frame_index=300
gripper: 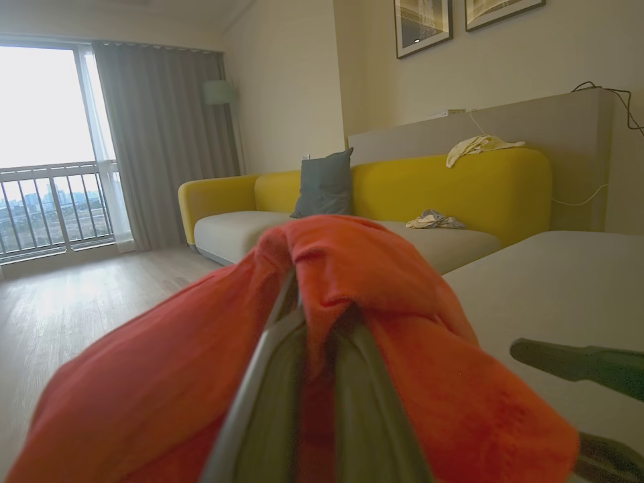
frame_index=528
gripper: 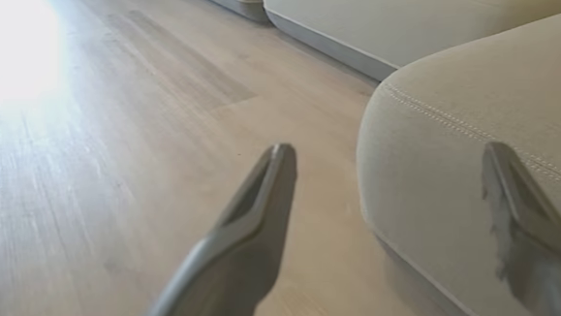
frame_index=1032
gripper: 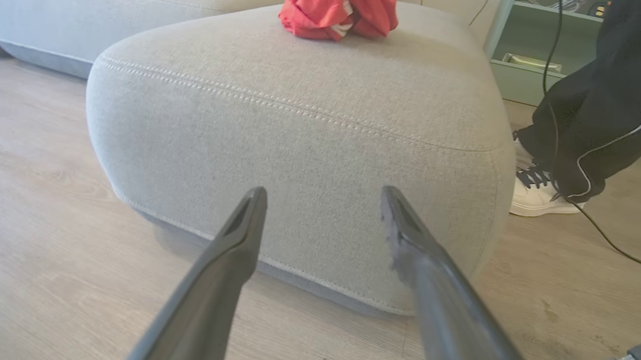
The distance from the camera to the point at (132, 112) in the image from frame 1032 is 1 ft.
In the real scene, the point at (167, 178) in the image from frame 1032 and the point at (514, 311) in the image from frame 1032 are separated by 2 ft, point to point.
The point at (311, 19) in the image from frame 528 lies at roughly 5 ft from the camera.
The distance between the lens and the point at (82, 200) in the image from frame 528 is 4 ft.
